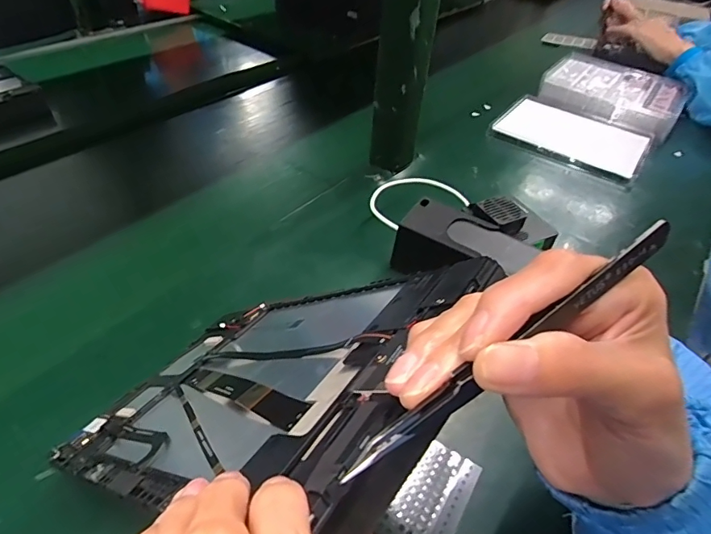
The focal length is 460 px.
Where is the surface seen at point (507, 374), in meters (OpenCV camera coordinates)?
(0.039, 0.028, 0.118)

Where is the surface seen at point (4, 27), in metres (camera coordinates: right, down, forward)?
(-0.592, -0.405, 0.776)

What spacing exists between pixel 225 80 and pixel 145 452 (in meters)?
1.011

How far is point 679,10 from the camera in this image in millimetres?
1036

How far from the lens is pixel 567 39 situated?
1.018 metres

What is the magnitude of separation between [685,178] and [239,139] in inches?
38.35

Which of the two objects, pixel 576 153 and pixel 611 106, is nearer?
pixel 611 106

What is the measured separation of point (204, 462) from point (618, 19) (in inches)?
43.08

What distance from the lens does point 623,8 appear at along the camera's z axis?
89.5 cm

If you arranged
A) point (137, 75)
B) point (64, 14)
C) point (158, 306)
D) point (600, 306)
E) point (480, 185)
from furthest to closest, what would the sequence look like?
1. point (137, 75)
2. point (64, 14)
3. point (480, 185)
4. point (158, 306)
5. point (600, 306)

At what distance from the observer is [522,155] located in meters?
0.660

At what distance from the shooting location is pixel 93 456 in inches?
9.35

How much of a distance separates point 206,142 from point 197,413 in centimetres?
111.2

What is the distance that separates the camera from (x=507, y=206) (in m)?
0.470

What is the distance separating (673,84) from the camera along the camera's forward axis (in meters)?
0.738

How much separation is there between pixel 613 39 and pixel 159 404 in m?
1.003

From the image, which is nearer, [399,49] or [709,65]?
[399,49]

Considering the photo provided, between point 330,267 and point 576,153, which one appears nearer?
point 330,267

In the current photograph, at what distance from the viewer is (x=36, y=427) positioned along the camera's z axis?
32.4cm

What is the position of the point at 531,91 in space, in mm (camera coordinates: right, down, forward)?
(296, -295, 773)

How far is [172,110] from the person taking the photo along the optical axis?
3.697 ft

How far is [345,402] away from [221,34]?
1019 mm

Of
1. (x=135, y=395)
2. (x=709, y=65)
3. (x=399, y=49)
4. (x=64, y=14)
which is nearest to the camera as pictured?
(x=135, y=395)
